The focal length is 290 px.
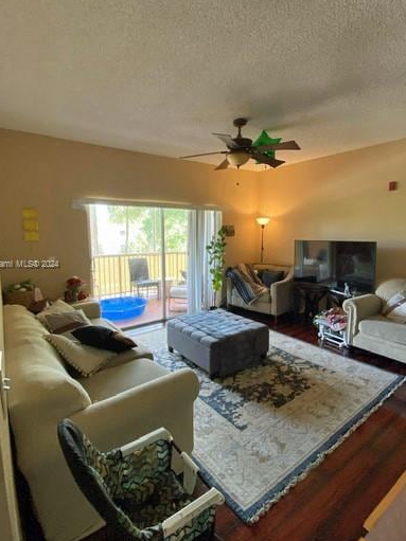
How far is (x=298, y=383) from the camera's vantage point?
9.00ft

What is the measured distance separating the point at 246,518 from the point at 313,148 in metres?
4.07

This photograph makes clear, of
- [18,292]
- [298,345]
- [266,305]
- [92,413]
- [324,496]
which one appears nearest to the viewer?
[92,413]

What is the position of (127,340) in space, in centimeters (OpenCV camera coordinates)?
(-61, 56, 230)

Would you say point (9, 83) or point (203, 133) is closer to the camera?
point (9, 83)

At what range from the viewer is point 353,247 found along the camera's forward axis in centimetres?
383

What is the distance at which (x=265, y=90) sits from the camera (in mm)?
2227

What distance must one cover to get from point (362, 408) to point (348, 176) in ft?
10.6

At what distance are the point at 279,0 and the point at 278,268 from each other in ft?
13.3

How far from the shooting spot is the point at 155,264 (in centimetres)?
534

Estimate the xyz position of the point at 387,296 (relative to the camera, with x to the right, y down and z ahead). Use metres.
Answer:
(2.23, 0.31, 3.57)

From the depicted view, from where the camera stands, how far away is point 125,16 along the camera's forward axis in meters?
1.41

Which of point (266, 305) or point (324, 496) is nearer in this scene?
point (324, 496)

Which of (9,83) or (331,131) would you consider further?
(331,131)

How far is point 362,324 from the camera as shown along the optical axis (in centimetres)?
327

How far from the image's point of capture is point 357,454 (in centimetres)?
195

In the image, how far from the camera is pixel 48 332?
220 cm

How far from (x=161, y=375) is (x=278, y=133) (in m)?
2.85

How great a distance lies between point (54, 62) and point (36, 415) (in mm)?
2055

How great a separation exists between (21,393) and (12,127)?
2974 mm

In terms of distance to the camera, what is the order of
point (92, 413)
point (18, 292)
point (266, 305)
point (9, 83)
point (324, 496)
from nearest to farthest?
point (92, 413) < point (324, 496) < point (9, 83) < point (18, 292) < point (266, 305)

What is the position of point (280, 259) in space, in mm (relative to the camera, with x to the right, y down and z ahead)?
(1410, -205, 5313)

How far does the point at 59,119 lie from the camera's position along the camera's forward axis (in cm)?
271
